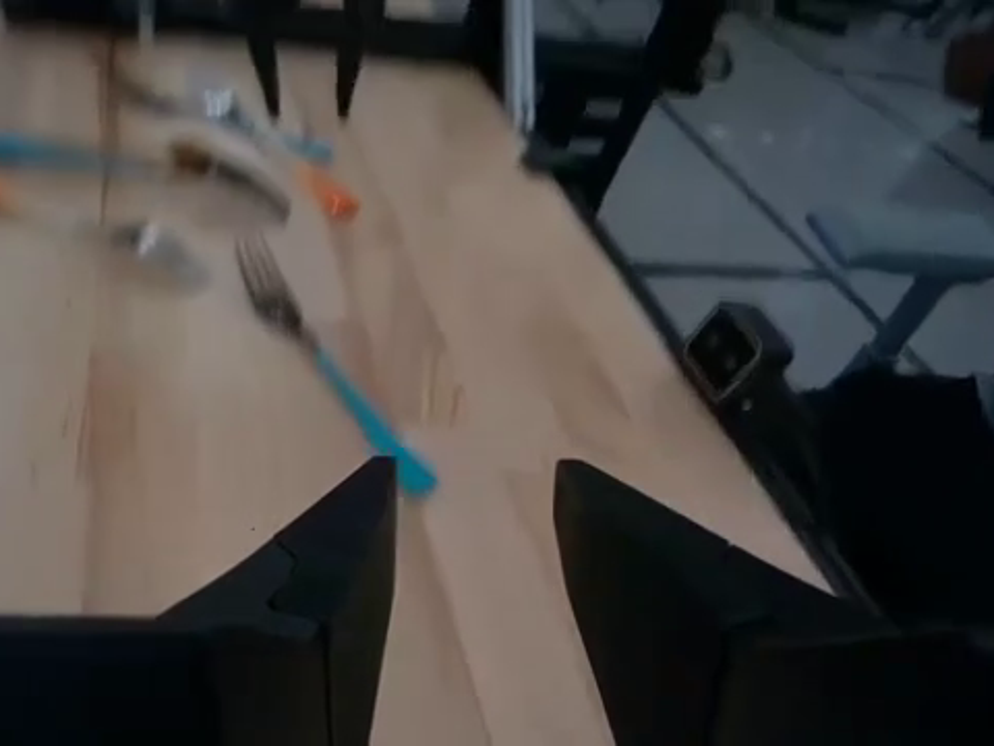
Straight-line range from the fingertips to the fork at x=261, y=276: 30.4 centimeters.
